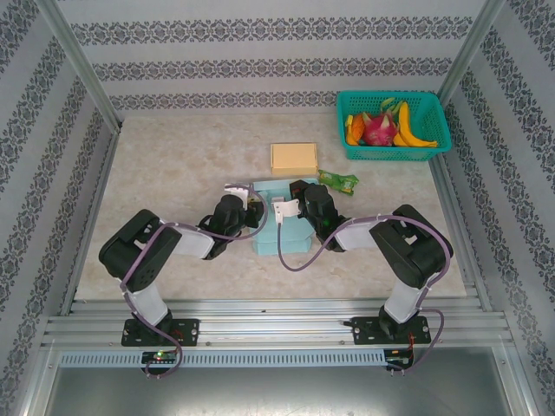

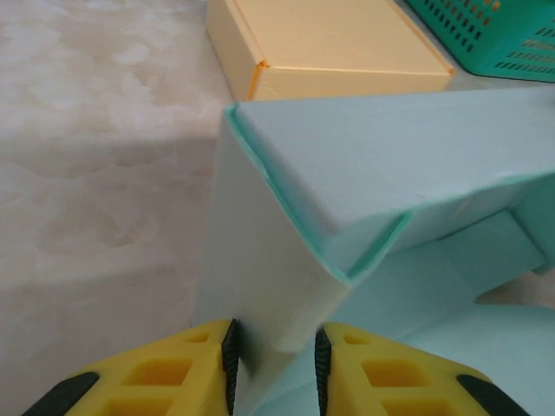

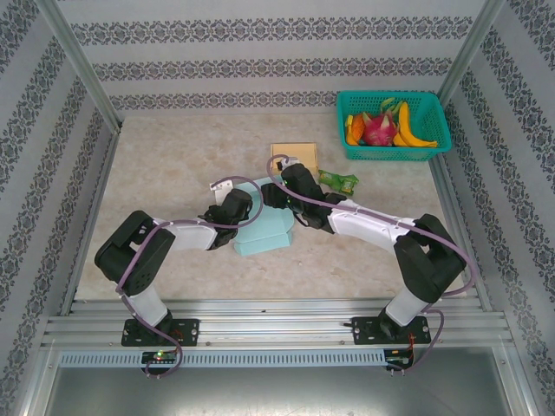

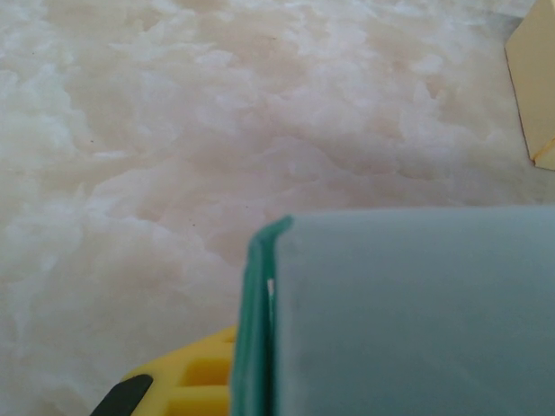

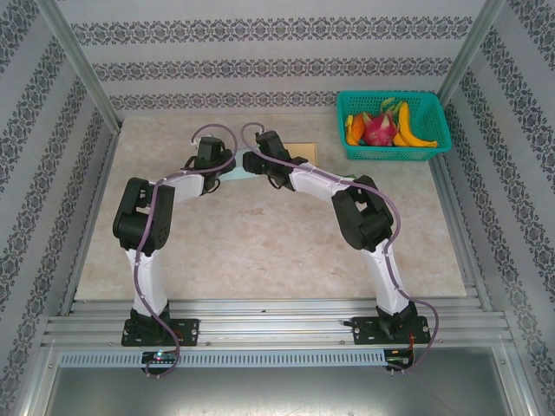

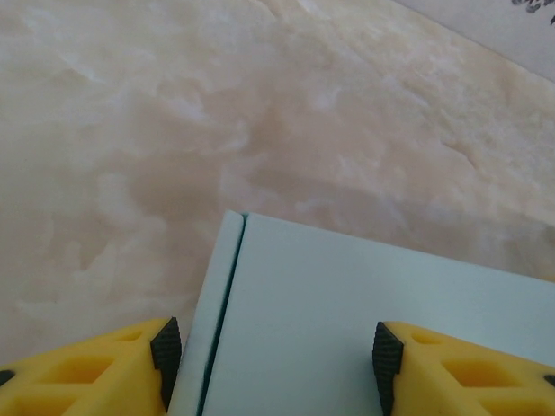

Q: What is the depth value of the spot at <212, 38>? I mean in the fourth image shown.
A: Approx. 8.4 in
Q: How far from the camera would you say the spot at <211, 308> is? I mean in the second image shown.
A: Approx. 4.3 in
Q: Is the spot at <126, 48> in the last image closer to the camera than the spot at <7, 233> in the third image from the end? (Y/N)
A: N
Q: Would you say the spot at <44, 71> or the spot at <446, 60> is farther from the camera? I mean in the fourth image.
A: The spot at <446, 60>
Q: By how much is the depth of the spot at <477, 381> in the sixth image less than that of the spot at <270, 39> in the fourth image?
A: 5.9 in
